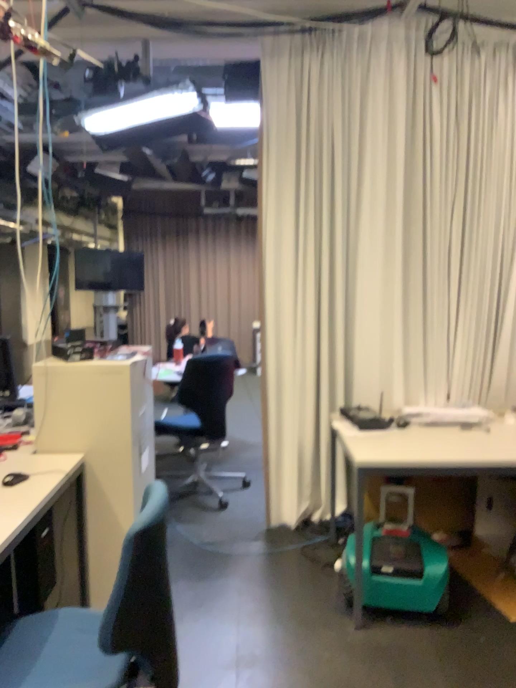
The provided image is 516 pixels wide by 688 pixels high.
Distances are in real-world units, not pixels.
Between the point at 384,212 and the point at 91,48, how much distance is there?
70.5 inches

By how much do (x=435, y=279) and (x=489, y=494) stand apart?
4.03ft

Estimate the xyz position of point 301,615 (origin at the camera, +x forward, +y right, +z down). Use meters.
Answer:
(2.52, 0.18, 1.19)

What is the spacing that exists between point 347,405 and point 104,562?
5.08 feet

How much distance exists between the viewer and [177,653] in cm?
226

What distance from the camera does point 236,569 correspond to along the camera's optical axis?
2.92 meters

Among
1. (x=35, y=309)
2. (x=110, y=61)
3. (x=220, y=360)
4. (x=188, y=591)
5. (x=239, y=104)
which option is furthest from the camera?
(x=220, y=360)

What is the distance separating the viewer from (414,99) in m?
3.13

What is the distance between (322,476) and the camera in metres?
3.38

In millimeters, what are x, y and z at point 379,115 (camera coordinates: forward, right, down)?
(3148, 654, -1235)

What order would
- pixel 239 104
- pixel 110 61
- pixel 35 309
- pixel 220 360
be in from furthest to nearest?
pixel 220 360 > pixel 239 104 > pixel 110 61 > pixel 35 309

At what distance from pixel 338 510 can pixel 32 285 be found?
212 cm

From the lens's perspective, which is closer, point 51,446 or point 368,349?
point 51,446

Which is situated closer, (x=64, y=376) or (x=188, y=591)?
(x=64, y=376)

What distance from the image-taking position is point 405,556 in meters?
2.58

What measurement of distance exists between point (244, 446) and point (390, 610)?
2497 mm

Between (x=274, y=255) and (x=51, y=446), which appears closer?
(x=51, y=446)

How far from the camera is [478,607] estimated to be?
2609 mm

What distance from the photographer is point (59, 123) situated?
96.3 inches

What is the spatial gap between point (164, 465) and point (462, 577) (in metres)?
2.37

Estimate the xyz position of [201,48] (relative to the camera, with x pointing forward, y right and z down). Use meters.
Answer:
(3.27, -0.33, -1.66)

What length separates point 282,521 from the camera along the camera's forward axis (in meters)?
3.38

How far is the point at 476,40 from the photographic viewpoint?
121 inches
